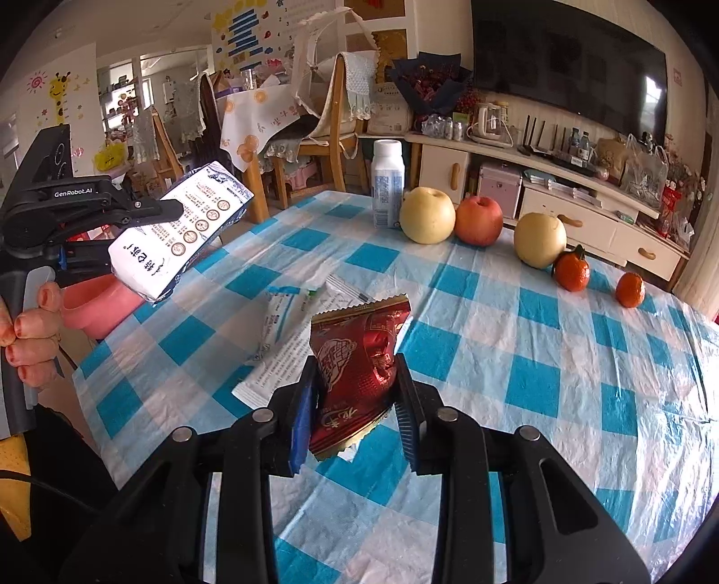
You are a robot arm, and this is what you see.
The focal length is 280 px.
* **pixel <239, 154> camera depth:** 47.4 inches
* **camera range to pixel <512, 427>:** 6.8 inches
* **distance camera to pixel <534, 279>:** 12.3 inches
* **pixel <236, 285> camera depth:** 12.9 inches
